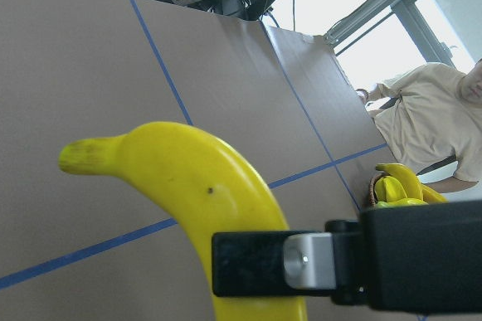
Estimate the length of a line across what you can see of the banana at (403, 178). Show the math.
True span ≈ 10.9 cm
Endpoints: (387, 163), (422, 195)
Span in the image = √((422 - 387)² + (195 - 163)²) = 47 px
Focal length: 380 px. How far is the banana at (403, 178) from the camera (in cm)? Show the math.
Depth = focal length · true span / span in the image = 380 · 10.9 / 47 = 88.1 cm
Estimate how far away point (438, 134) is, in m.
1.745
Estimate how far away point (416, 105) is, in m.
1.792
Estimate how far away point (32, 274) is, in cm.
37.1
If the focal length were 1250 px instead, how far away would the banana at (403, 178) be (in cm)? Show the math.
Depth = focal length · true span / span in the image = 1250 · 10.9 / 47 = 289.9 cm
